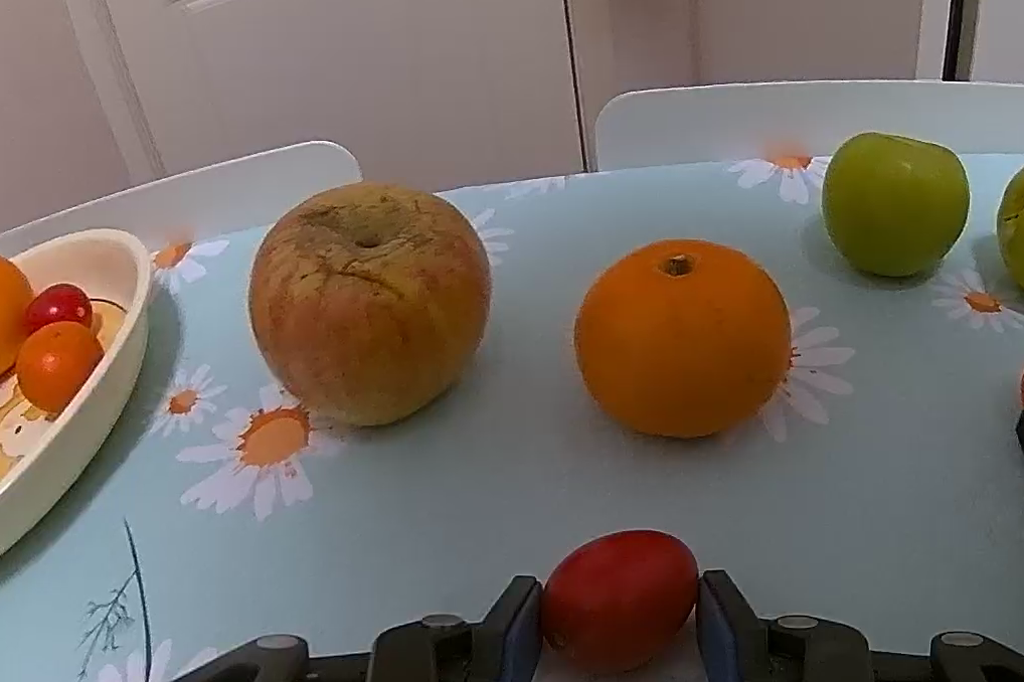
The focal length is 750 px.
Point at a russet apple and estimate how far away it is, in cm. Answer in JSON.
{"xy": [370, 302], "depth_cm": 17.9}
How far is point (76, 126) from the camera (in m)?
0.93
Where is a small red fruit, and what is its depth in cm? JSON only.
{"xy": [621, 600], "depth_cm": 13.8}
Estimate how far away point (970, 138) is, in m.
0.31
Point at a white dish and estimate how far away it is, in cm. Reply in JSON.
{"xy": [114, 370], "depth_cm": 20.6}
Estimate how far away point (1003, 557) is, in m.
0.17
